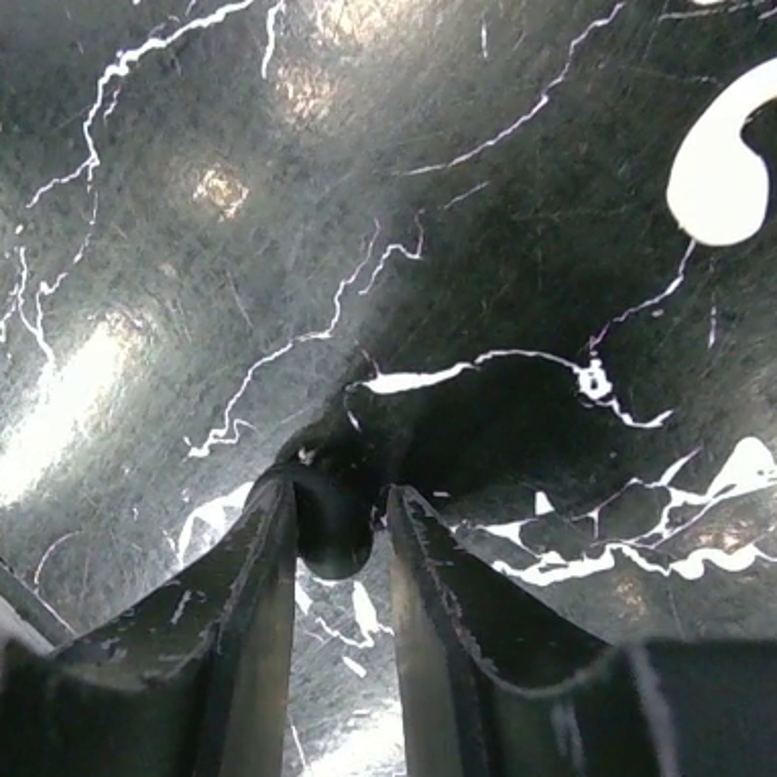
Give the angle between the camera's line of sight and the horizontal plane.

roughly 59 degrees

